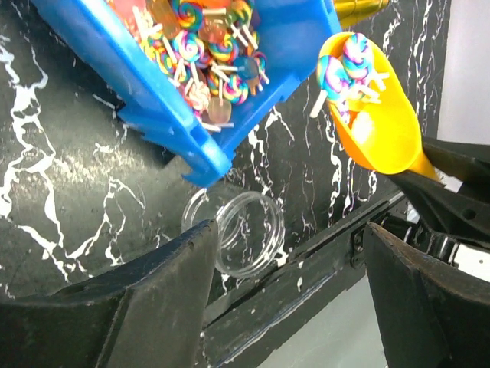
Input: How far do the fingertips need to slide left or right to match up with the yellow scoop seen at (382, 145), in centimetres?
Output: About 7.3 centimetres to the right.
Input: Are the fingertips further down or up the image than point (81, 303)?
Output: In the image, the fingertips appear further up.
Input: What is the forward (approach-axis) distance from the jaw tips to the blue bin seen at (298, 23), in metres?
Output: About 0.188 metres, forward only.
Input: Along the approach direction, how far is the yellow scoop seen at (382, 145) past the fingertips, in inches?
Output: It's 4.4 inches.
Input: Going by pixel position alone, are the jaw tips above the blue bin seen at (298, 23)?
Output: No.
